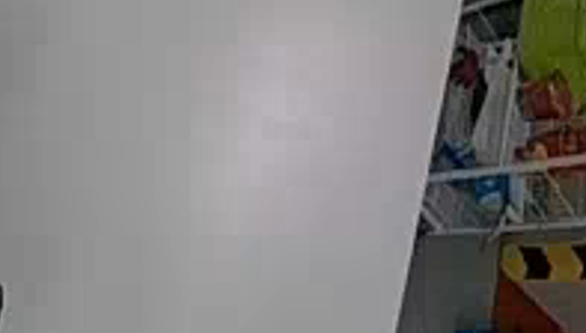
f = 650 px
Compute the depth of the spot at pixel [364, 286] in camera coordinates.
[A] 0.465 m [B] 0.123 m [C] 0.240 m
[A] 0.465 m
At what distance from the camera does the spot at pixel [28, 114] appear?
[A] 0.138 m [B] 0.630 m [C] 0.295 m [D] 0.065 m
[C] 0.295 m
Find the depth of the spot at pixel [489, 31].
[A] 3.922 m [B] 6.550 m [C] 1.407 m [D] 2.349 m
[D] 2.349 m
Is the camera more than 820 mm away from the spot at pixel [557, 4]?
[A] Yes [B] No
[A] Yes
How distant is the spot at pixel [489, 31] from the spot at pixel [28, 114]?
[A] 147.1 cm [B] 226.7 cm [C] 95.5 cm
[B] 226.7 cm
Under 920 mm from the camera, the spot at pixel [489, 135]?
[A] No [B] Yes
[A] No
